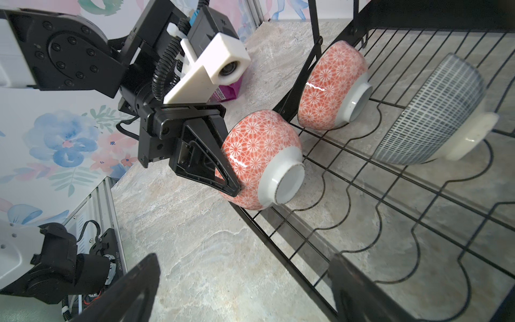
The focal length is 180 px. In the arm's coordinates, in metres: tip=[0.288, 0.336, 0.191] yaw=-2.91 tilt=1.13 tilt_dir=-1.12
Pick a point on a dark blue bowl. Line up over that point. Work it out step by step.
Dark blue bowl: at (434, 117)
Spot straight below the gripper: (305, 284)
Error right in the image ≈ 0.150 m
Error up in the image ≈ 0.110 m
Image right, in the arm's axes = (cos(yaw), sin(yaw)) = (cos(-2.91), sin(-2.91)) = (-0.973, -0.230)
Image up, in the arm's axes = (-sin(yaw), cos(yaw)) = (0.230, -0.973)
Move = error right · image right + error up · image up = 0.150 · (-0.973, -0.230) + 0.110 · (0.230, -0.973) = (-0.121, -0.142) m
Target = tip + move = (0.288, 0.336) + (-0.121, -0.142) = (0.167, 0.194) m
Distance to move = √((-0.121)² + (-0.142)²) = 0.187 m
Lined up before the move (within 0.02 m)? 0.187 ≥ 0.02, so no
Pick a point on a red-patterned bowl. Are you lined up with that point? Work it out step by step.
Red-patterned bowl: at (331, 83)
Spot straight below the gripper: (305, 284)
Error right in the image ≈ 0.084 m
Error up in the image ≈ 0.188 m
Image right, in the arm's axes = (cos(yaw), sin(yaw)) = (cos(-2.91), sin(-2.91)) = (-0.973, -0.230)
Image up, in the arm's axes = (-sin(yaw), cos(yaw)) = (0.230, -0.973)
Move = error right · image right + error up · image up = 0.084 · (-0.973, -0.230) + 0.188 · (0.230, -0.973) = (-0.038, -0.202) m
Target = tip + move = (0.288, 0.336) + (-0.038, -0.202) = (0.250, 0.134) m
Distance to move = √((-0.038)² + (-0.202)²) = 0.206 m
Lined up (within 0.02 m)? 0.206 ≥ 0.02, so no
